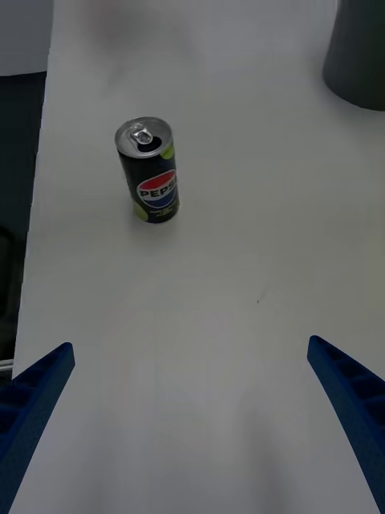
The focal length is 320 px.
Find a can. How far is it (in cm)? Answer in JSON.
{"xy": [151, 171], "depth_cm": 28.2}
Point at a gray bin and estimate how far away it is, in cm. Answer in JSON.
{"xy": [357, 56], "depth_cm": 40.7}
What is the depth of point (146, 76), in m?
0.489
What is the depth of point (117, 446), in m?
0.249
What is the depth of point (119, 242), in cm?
34.2
